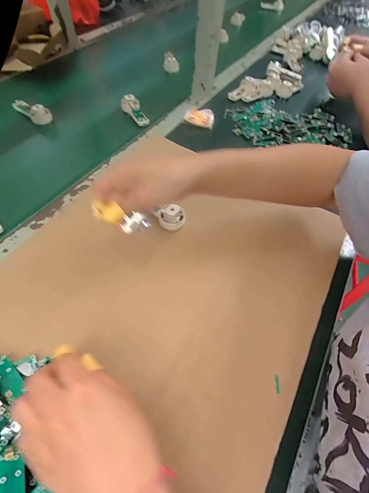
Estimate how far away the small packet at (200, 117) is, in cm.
54.5
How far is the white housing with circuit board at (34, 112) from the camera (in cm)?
53.0
